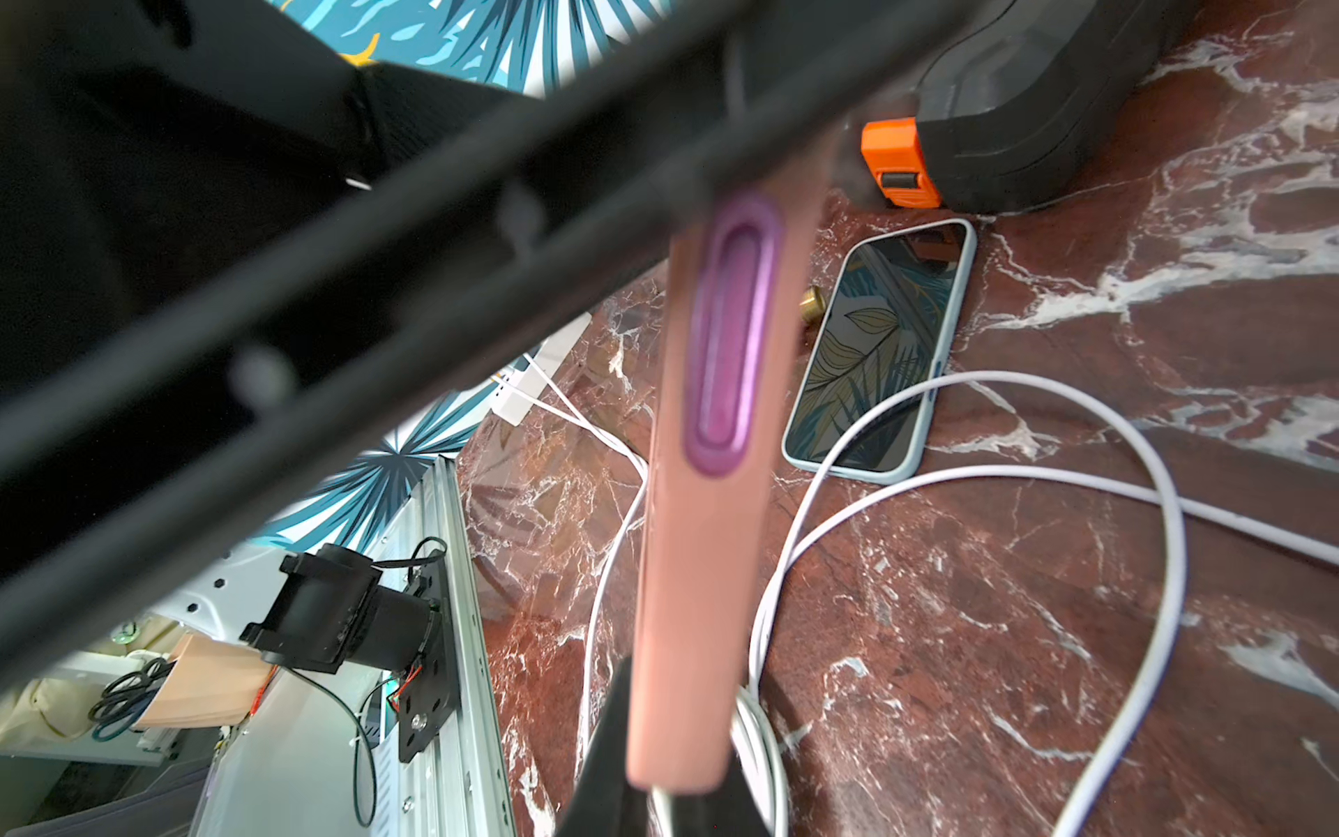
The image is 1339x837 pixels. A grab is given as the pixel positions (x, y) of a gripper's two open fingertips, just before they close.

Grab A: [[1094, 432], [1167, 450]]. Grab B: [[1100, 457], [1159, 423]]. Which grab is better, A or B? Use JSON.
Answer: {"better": "B", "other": "slips"}

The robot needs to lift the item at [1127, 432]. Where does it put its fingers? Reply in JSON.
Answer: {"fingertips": [[1084, 460], [1177, 420]]}

